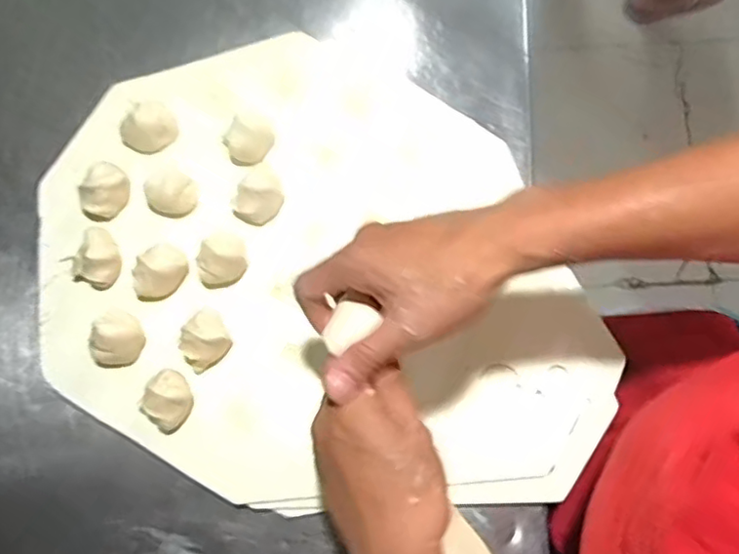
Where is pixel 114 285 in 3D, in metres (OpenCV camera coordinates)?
(-0.230, 0.007, 0.551)

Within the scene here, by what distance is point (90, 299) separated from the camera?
21.55 inches

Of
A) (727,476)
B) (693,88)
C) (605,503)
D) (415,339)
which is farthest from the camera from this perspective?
(693,88)

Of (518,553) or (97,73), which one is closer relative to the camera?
(518,553)

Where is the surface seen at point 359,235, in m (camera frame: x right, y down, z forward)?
(-0.007, -0.026, 0.389)

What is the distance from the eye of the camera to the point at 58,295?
21.73 inches

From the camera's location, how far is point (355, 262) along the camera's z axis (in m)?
0.373

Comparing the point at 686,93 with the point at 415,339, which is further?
the point at 686,93

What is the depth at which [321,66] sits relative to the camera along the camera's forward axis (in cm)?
60.4

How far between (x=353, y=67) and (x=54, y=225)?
32.5 centimetres

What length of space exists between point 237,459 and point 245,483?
0.068ft

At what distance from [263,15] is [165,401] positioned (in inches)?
15.94

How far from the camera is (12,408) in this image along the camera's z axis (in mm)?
551

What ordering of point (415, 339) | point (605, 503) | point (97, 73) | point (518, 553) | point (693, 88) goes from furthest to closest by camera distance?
point (693, 88), point (97, 73), point (518, 553), point (605, 503), point (415, 339)

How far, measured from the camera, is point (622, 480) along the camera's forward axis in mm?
370

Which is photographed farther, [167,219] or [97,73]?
[97,73]

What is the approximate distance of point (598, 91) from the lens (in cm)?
148.9

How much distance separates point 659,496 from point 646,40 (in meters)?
1.385

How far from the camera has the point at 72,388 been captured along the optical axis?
1.752ft

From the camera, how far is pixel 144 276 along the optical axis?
1.731ft

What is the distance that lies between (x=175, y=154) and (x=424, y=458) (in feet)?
1.246

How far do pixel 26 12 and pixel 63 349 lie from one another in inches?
13.89

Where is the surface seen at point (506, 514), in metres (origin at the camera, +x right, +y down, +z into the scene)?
(0.119, 0.206, 0.530)
